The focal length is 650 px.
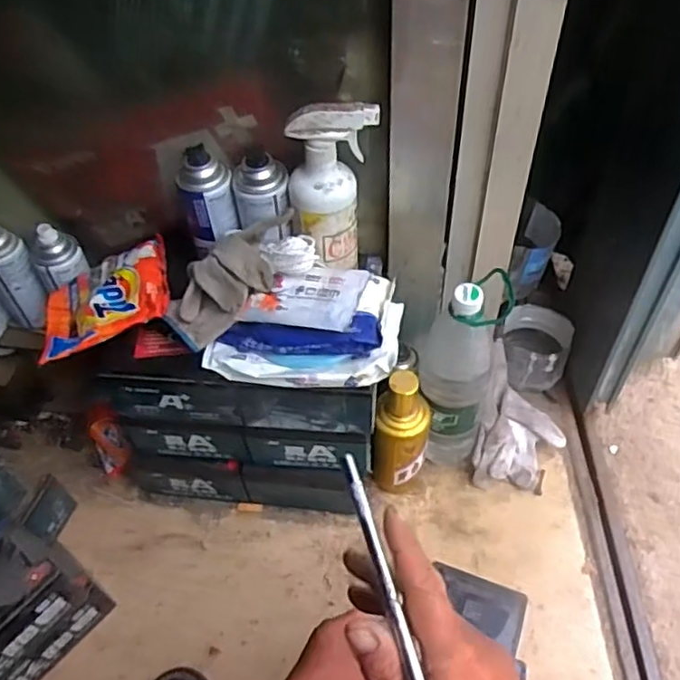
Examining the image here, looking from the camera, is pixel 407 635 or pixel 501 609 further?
pixel 501 609

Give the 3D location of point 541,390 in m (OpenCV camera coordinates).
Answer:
(0.301, 0.076, 0.970)

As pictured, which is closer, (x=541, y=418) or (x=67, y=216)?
(x=67, y=216)

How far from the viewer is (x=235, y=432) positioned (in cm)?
77.3

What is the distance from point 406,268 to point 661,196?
0.927ft

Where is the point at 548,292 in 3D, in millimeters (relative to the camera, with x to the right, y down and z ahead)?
(324, -75, 1011)

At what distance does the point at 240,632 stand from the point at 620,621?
46.1cm

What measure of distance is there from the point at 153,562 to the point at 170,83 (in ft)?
1.934

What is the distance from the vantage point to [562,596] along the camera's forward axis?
80.4 centimetres

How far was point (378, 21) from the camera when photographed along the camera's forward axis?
57.0 centimetres

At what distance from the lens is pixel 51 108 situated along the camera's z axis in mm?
764

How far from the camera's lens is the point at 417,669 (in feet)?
1.064

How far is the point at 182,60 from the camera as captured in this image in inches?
25.09

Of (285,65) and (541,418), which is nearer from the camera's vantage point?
(285,65)

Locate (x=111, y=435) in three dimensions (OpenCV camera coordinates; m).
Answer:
(-0.314, 0.132, 0.885)

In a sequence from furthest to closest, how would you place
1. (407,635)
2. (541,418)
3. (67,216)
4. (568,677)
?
1. (541,418)
2. (67,216)
3. (568,677)
4. (407,635)

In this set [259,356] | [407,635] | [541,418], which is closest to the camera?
[407,635]

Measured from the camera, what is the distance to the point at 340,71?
2.024 feet

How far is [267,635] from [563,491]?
0.434m

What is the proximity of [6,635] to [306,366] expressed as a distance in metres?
0.399

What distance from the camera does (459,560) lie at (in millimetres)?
838

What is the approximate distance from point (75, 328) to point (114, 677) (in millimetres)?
419

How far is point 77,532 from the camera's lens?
879 millimetres
